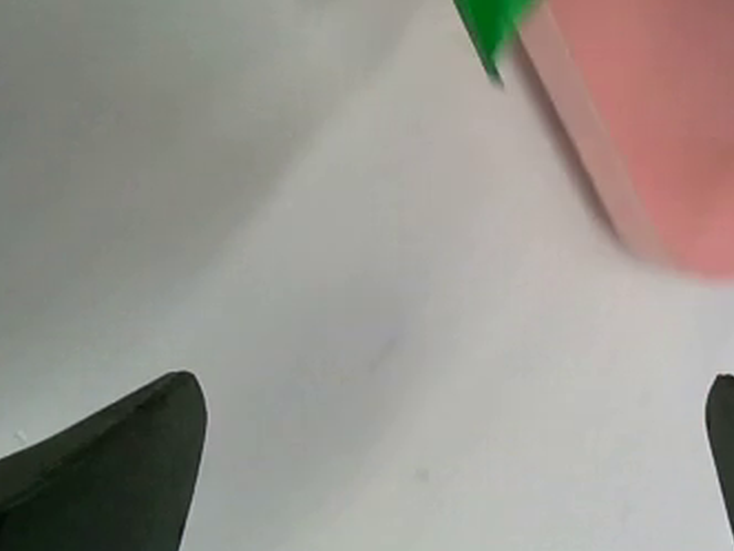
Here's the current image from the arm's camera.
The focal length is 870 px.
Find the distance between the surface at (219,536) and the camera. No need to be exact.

Its depth is about 227 mm.

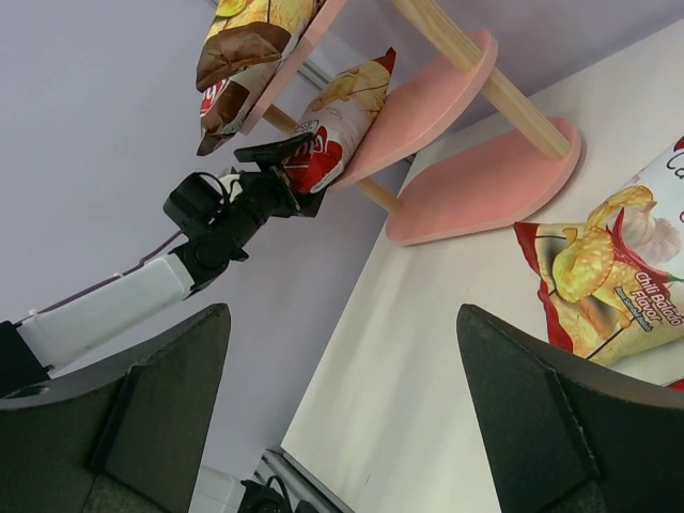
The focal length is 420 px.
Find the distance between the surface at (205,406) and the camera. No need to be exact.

Its depth is about 126 mm.

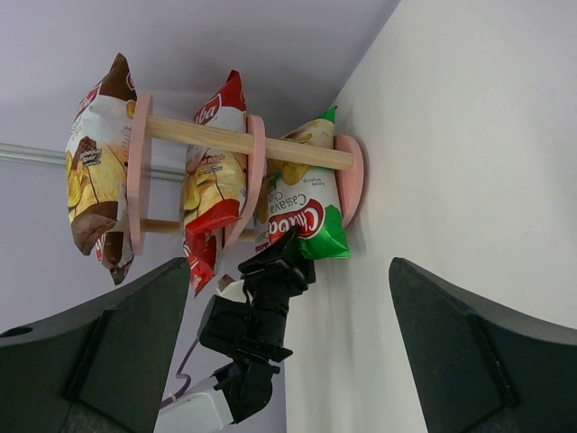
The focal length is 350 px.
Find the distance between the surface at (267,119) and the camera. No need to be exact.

Its depth is about 797 mm.

